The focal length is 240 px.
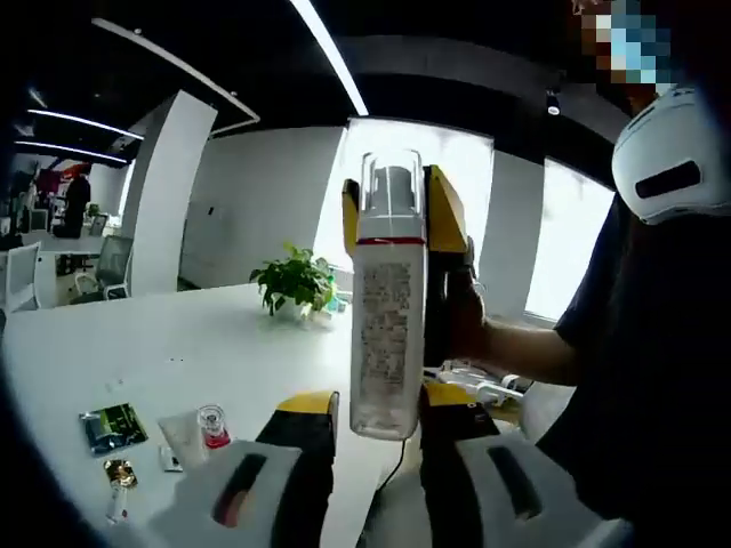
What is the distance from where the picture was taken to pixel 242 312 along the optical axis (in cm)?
102.1

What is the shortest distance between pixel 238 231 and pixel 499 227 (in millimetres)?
3130

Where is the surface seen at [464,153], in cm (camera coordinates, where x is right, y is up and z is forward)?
(104.1, 132.9, 227.7)

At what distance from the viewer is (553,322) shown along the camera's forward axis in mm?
2097

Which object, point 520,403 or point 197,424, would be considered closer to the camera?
point 197,424

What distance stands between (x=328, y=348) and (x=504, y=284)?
6.735 ft

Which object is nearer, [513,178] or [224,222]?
[513,178]

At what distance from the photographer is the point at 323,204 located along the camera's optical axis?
2.630m

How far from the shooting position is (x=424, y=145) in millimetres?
2368

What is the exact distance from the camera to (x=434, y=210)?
105mm

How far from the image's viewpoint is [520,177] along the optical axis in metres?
2.126

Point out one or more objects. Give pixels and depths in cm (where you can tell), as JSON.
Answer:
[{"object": "potted green plant", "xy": [295, 282], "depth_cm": 101.7}, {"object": "wide white pillar", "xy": [161, 194]}, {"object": "long white table", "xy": [171, 343], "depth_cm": 55.2}]

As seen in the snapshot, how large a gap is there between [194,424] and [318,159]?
9.505ft

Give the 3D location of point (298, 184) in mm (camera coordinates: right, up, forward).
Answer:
(-848, 1067, 2647)

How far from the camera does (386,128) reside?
2.448 m

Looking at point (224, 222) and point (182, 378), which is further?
point (224, 222)

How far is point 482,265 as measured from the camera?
7.438ft

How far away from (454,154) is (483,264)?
4.052ft
